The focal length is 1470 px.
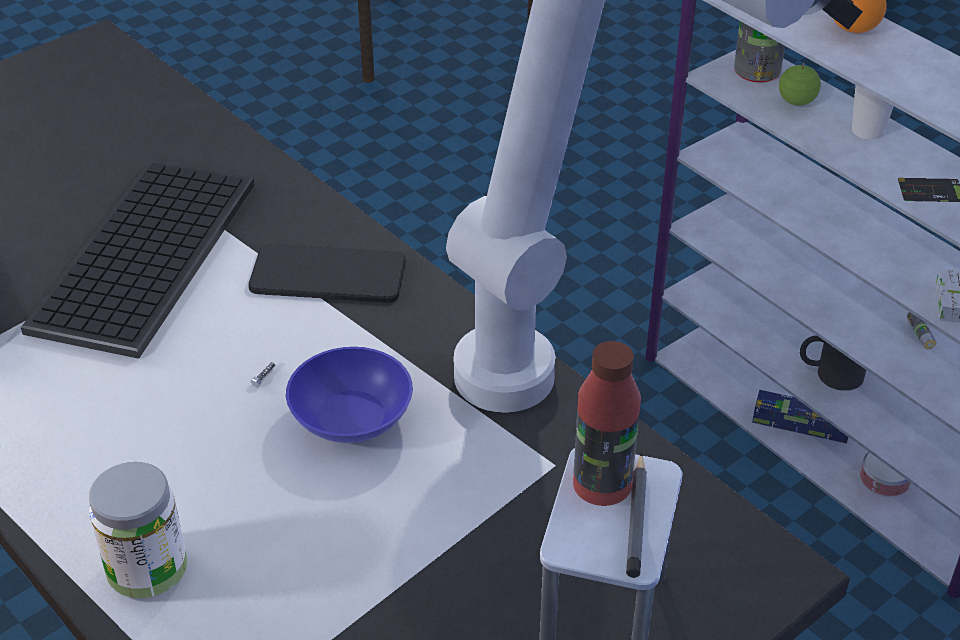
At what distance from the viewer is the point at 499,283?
51.20 inches

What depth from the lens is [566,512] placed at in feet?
3.764

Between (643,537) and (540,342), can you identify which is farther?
(540,342)

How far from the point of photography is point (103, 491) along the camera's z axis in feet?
3.936

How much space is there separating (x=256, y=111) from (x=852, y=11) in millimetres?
2123

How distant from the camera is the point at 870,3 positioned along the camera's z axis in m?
2.053

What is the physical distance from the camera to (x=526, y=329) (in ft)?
4.514

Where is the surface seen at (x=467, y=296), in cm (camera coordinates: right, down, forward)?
(-1.3, -2.5, 154.2)

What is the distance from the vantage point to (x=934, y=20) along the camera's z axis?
3.601 metres

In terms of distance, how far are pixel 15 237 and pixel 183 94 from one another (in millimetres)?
318

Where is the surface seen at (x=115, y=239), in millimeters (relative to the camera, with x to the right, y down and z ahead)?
(-394, -87, 1585)

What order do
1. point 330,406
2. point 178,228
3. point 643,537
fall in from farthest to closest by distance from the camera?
1. point 178,228
2. point 330,406
3. point 643,537

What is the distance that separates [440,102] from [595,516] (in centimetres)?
229.0

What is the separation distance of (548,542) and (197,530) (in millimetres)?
354

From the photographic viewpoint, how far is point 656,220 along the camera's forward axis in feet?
9.876

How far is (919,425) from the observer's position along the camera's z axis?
235.9 cm

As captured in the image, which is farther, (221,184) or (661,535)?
(221,184)
